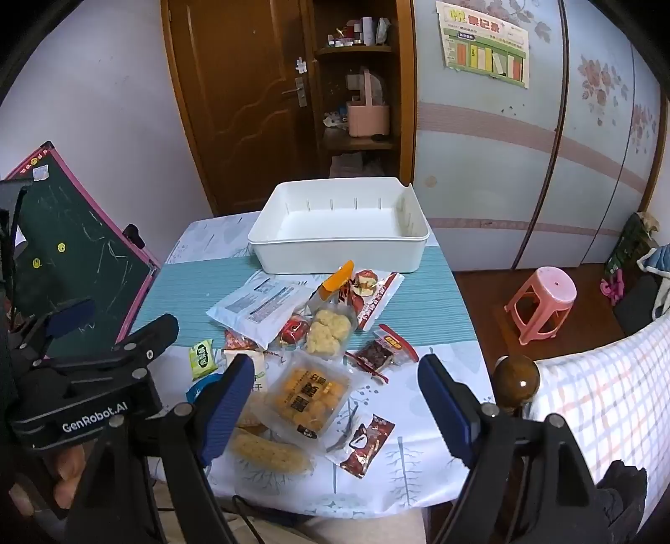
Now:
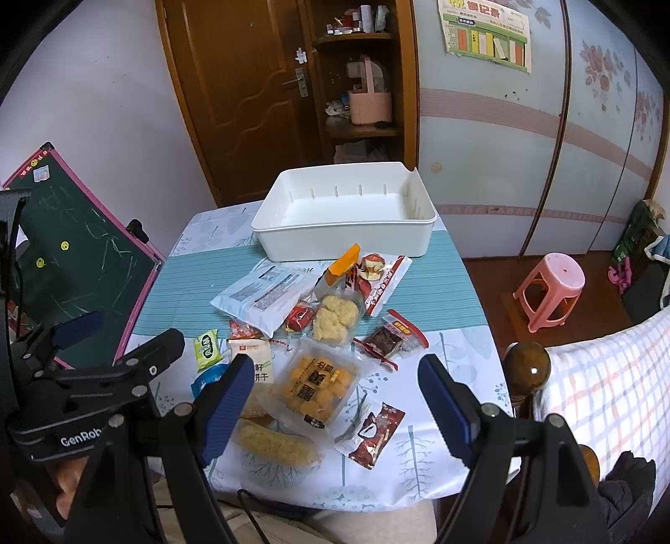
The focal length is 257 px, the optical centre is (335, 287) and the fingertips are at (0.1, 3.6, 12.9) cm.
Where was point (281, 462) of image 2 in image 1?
[274, 469]
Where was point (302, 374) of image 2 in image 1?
[296, 385]
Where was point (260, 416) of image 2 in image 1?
[254, 425]
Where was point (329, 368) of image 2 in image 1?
[322, 380]
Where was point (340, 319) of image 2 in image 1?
[333, 332]
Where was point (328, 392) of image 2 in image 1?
[320, 403]
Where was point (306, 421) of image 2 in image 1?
[299, 431]
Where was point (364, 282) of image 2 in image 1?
[357, 297]
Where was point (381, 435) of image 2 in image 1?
[372, 446]
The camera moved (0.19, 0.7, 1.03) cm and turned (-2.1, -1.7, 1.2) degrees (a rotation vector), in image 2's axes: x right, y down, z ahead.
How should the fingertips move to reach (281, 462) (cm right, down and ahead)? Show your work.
Same point in image 1: (274, 469)
Lens distortion: too large to triangulate
Depth by eye ~ 21.9 cm
Right of the camera ~ -5.7 cm
Down from the camera ~ 18.3 cm
Offset = (right, down, depth) - fingertips = (-5.7, 18.3, 21.9) - (0.1, 3.6, 12.9) = (-5.8, 14.7, 9.0) cm
Is that point where the fingertips would close? no
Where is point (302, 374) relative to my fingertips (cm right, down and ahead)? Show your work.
Same point in image 1: (296, 385)
Lens distortion: small
Without the rotation = (296, 385) rotated by (2.1, 1.7, -1.2) degrees = (306, 375)
Disparity in x = 306 - 302 = 4 px, too small to triangulate
Depth by eye ~ 28.3 cm
Right of the camera ~ -3.8 cm
Down from the camera ~ 10.0 cm
Offset = (right, down, depth) - fingertips = (-3.8, 10.0, 28.3) - (0.1, 3.6, 12.9) = (-3.9, 6.4, 15.4) cm
Is that point where the fingertips would close? no
